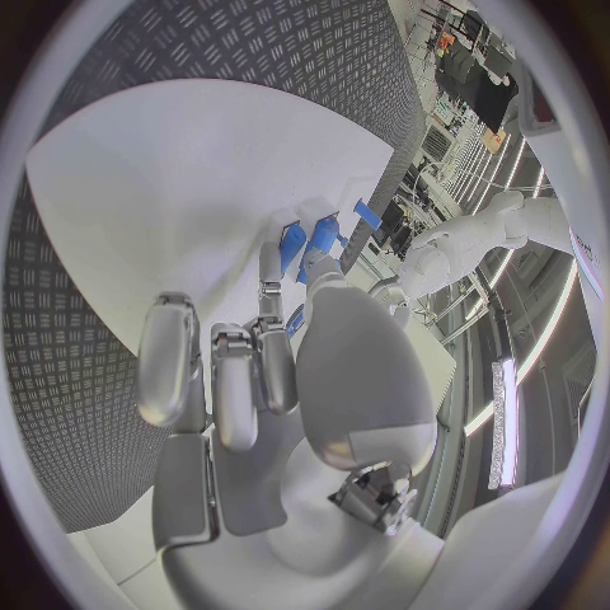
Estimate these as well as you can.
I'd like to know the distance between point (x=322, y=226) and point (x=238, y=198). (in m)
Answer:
0.077
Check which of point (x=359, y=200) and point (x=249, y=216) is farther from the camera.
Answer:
point (x=359, y=200)
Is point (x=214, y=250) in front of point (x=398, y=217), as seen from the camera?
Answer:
yes
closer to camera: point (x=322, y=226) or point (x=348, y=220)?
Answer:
point (x=322, y=226)
